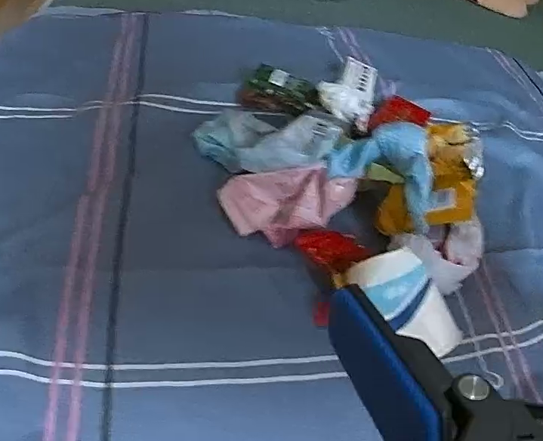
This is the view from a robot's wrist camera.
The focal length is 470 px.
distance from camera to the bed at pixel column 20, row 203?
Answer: 355 millimeters
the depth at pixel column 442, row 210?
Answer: 342 millimeters
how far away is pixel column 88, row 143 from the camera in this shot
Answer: 424 millimeters
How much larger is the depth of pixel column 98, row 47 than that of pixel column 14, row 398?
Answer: 312 millimeters
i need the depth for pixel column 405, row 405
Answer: 88 millimeters
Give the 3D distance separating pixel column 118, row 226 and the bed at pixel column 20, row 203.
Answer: 91 millimeters
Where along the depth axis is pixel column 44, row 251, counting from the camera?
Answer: 329 millimeters
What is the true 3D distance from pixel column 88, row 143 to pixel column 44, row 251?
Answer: 139 millimeters
